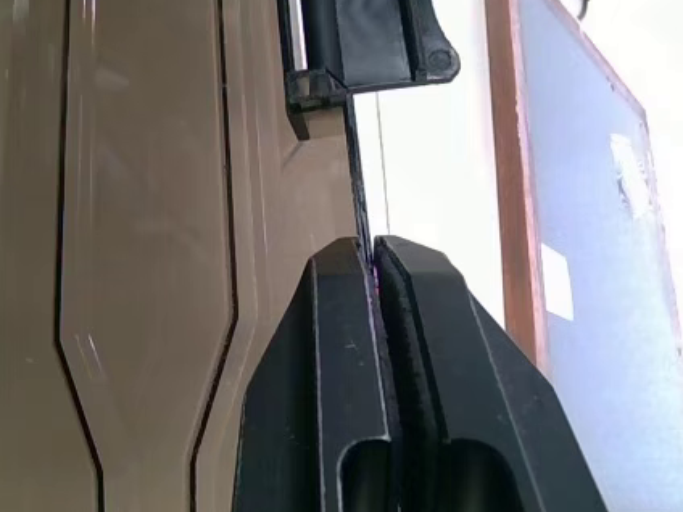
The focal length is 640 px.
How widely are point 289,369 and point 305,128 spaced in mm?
65

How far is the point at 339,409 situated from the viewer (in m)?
0.063

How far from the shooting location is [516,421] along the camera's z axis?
0.065m

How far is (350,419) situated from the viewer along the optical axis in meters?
0.062

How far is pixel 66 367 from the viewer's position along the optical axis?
0.453 feet

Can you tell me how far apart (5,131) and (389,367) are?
130 mm

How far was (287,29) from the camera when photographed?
0.392 feet

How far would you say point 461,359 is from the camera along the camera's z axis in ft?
0.227

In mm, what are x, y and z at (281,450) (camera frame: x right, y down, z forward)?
(-6, 18, 61)

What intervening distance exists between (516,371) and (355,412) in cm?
1.9

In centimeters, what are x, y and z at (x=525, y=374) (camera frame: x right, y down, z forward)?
(2.0, 1.3, 7.1)

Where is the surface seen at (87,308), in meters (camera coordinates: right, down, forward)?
(-0.058, 0.012, 0.140)

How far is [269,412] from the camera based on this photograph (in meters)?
0.065

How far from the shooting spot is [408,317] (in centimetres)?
7.4

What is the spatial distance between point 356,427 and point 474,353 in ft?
0.054

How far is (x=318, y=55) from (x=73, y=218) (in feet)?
0.244

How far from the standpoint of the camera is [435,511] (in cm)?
6.4

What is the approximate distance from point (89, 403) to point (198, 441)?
2.8 cm
